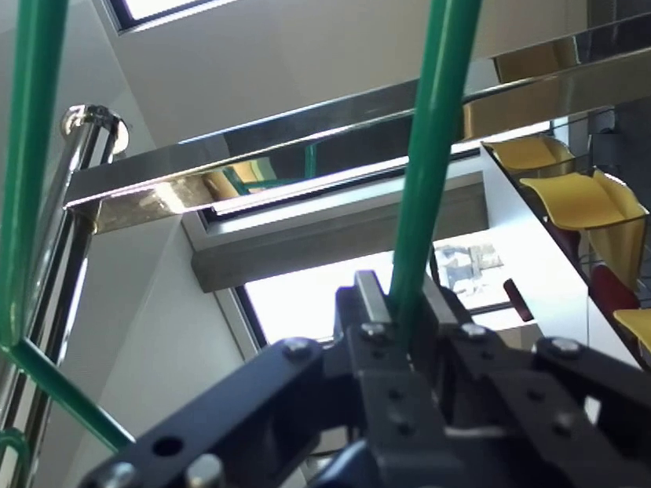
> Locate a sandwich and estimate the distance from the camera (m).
I don't see the sandwich anywhere in the frame.
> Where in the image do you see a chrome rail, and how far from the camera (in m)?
(55, 288), 0.22 m
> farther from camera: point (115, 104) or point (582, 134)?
Point (582, 134)
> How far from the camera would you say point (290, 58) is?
3.33 m
